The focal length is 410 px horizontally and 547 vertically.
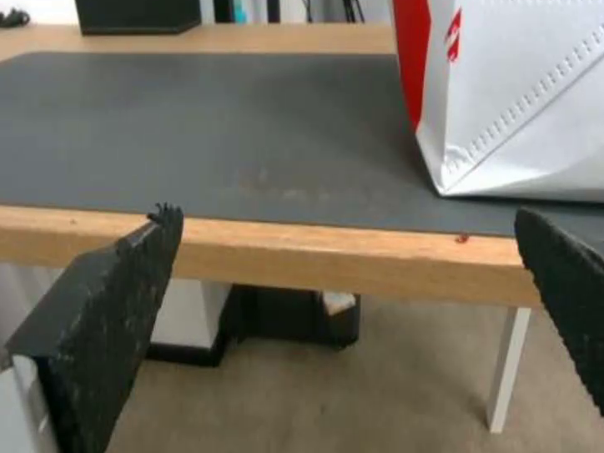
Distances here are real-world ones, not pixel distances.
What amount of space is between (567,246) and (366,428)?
1.120m

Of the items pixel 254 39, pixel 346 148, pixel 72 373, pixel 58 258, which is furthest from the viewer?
pixel 254 39

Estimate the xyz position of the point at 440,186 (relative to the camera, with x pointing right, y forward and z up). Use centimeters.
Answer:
(9.6, 27.7, 2.1)

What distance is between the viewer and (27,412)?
6.8cm

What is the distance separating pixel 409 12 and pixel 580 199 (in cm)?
14.7

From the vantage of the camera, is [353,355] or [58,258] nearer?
[58,258]

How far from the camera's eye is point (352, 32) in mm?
740

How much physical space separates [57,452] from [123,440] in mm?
1239

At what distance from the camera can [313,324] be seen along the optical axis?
4.485ft

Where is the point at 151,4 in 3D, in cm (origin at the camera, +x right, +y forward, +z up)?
(-28.2, 77.6, 31.4)

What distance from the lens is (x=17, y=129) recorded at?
1.435ft

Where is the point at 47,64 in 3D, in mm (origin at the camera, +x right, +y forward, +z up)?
(-389, 636, 186)

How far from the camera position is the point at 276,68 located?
22.55 inches

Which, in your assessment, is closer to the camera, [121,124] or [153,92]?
[121,124]

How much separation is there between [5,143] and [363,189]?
0.358 m

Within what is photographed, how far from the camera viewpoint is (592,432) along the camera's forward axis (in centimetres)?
109.5

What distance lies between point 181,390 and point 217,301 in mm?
231

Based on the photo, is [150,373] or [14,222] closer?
[14,222]

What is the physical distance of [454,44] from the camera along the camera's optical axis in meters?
0.246

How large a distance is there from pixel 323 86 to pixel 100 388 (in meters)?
0.451

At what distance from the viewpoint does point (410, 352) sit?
1.321m

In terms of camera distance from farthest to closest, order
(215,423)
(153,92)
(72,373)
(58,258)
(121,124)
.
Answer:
(215,423) > (153,92) > (121,124) > (58,258) > (72,373)

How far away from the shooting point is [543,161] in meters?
0.252
